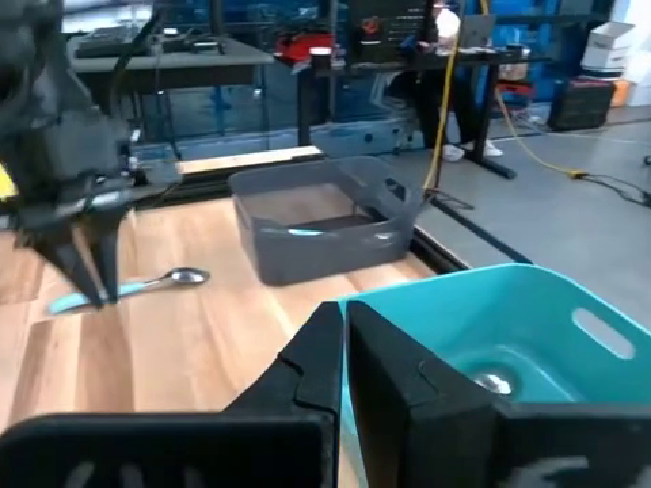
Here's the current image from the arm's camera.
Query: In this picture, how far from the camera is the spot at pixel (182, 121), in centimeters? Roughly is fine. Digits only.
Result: 346
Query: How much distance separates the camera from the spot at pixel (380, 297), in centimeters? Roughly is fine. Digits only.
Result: 33
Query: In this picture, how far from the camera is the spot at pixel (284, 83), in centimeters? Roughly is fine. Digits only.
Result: 348
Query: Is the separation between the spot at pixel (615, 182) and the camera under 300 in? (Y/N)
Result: Y
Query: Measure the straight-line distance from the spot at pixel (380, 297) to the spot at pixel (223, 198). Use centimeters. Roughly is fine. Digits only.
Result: 39
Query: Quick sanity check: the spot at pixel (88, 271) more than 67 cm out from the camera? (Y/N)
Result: N
